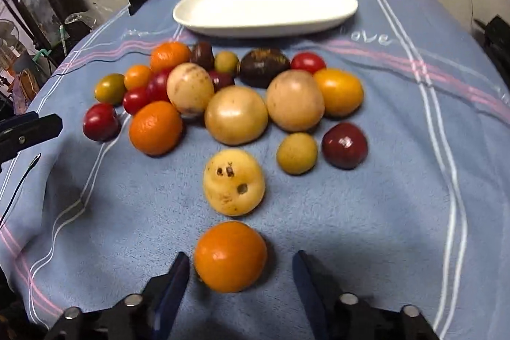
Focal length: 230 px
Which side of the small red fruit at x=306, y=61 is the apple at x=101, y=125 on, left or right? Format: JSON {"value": "left"}
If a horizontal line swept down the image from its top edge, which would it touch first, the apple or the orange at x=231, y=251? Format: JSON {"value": "the apple"}
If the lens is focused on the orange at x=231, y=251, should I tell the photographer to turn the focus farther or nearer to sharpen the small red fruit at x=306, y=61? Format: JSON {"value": "farther"}
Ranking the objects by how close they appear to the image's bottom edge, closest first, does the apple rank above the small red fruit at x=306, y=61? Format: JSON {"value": "yes"}
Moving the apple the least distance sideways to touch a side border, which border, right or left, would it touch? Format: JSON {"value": "left"}
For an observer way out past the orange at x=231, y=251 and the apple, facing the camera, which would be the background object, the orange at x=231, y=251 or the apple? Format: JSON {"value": "the orange"}
